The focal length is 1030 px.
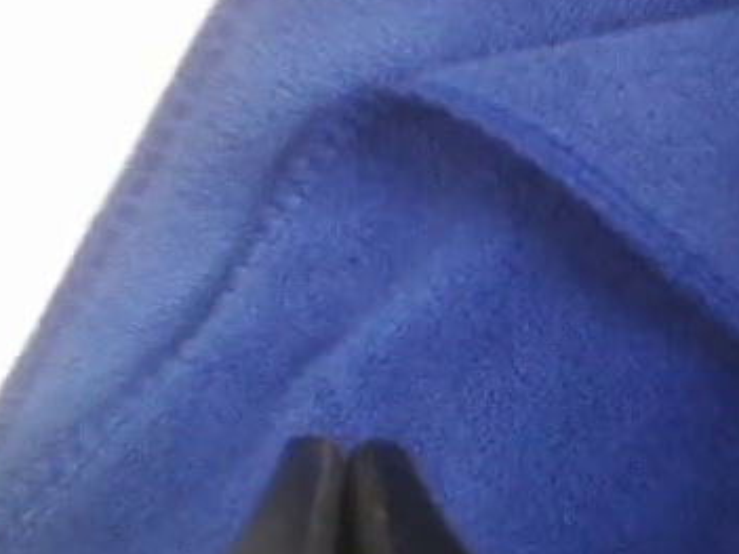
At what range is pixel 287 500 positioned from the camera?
0.099 meters

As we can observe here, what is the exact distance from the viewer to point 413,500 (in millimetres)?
101

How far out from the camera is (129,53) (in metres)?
0.172

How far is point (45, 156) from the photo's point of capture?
0.176m

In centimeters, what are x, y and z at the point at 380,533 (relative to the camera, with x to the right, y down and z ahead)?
(0.1, 2.3, 9.4)

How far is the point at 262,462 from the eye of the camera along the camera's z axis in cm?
17.3

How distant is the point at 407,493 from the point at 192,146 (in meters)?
0.088

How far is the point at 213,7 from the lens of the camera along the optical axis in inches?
6.75

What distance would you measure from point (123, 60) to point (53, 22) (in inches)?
0.61

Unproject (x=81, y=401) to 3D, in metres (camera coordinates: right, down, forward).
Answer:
(-0.049, 0.021, 0.175)

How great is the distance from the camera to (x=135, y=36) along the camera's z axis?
17.4 cm

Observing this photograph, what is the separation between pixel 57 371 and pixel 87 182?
0.107ft

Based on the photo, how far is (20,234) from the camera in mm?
177
